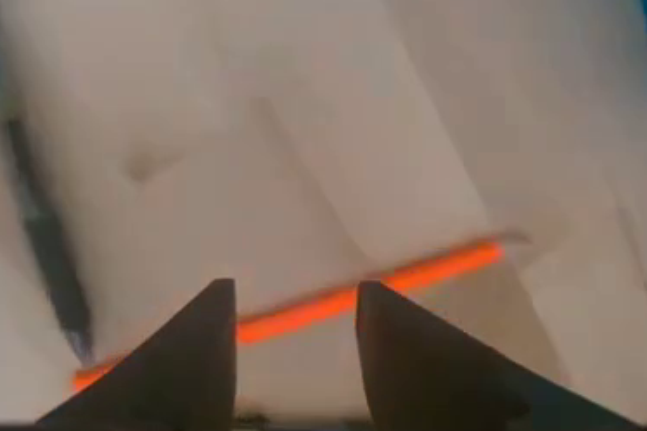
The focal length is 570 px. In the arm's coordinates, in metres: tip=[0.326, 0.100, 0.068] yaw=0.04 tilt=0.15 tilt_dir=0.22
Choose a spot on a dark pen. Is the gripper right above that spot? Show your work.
Dark pen: at (6, 137)
Where the gripper would land: (248, 187)
Gap right in the image ≈ -0.072 m
Gap up in the image ≈ 0.021 m
Image right, in the arm's axes = (cos(yaw), sin(yaw)) = (cos(0.04), sin(0.04)) = (0.999, 0.040)
Image up, in the arm's axes = (-sin(yaw), cos(yaw)) = (-0.040, 0.999)
Move = gap right × image right + gap up × image up = -0.072 × (0.999, 0.040) + 0.021 × (-0.040, 0.999) = (-0.073, 0.018) m
Target = tip + move = (0.326, 0.100) + (-0.073, 0.018) = (0.253, 0.118) m
Distance to move = √((-0.073)² + 0.018²) = 0.075 m
Lined up (within 0.02 m)? 0.075 ≥ 0.02, so no
